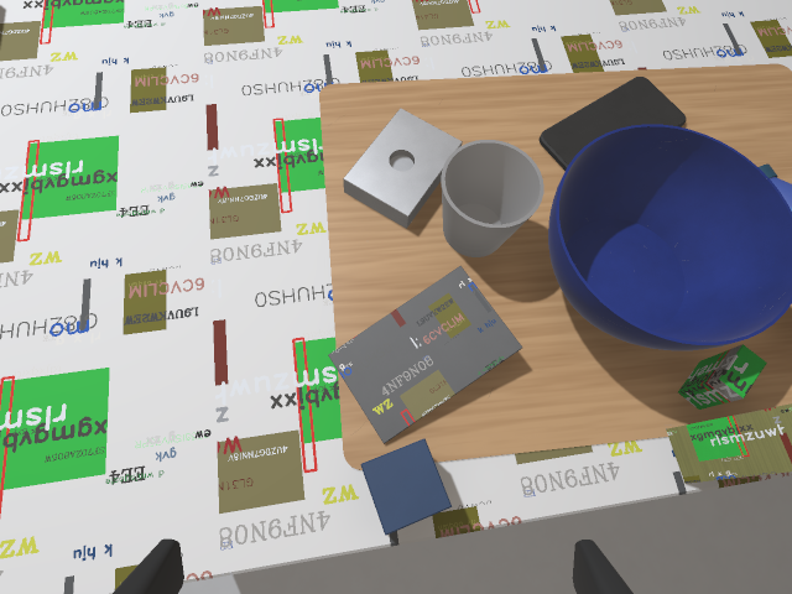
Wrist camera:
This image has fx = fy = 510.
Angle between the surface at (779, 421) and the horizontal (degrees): 60°
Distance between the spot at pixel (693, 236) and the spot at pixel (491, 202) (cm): 18 cm
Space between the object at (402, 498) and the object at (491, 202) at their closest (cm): 16 cm
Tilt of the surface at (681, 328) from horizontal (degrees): 59°
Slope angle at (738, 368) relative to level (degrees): 1°
